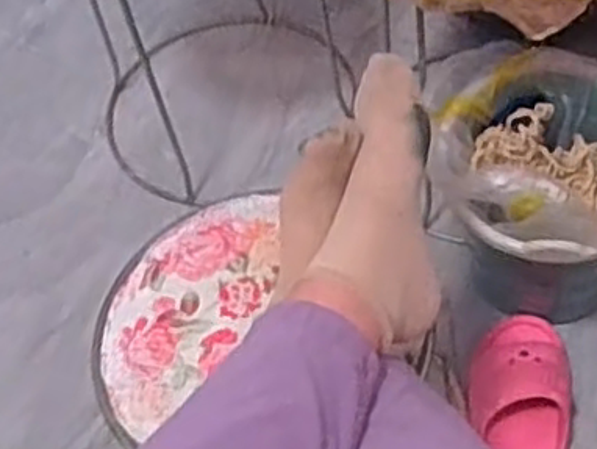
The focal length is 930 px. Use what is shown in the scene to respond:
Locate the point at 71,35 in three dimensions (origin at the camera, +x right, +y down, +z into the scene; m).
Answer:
(-0.352, -0.301, 1.547)

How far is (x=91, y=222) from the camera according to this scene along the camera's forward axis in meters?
1.31

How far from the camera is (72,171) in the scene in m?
1.39

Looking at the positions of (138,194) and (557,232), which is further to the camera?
(138,194)

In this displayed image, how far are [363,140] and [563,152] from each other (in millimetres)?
386

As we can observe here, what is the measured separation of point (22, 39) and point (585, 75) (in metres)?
0.94

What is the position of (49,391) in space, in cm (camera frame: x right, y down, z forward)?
(-28.4, 19.4, 115.9)

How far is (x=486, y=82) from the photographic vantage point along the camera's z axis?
100.8 cm

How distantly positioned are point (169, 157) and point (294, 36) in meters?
0.30

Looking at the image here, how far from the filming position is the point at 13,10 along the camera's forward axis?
161.0cm

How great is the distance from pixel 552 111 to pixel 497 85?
0.07m

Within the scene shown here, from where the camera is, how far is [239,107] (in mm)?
1406

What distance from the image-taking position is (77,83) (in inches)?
58.24

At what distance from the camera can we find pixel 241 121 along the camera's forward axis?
136.9 centimetres

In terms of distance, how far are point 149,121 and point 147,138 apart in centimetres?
3.5

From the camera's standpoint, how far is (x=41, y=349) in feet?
3.91

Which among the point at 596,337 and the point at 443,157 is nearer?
the point at 443,157

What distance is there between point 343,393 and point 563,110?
0.58 meters

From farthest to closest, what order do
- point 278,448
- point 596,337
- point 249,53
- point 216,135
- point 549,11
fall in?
point 249,53 > point 216,135 > point 596,337 > point 549,11 > point 278,448

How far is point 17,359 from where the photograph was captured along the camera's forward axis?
46.81 inches

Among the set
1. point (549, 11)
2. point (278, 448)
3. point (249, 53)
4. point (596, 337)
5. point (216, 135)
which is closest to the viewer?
point (278, 448)

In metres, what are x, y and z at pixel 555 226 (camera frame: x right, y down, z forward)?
(0.255, 0.002, 0.897)
